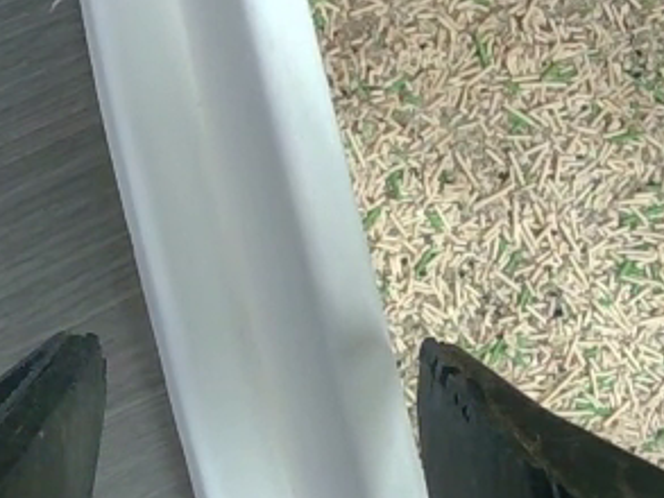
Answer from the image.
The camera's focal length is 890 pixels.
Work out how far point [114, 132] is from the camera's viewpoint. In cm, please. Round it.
20 centimetres

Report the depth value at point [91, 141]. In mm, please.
312 millimetres

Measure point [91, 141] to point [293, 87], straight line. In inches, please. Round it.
7 inches

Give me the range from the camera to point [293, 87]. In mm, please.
156 millimetres

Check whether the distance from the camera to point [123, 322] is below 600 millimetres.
yes

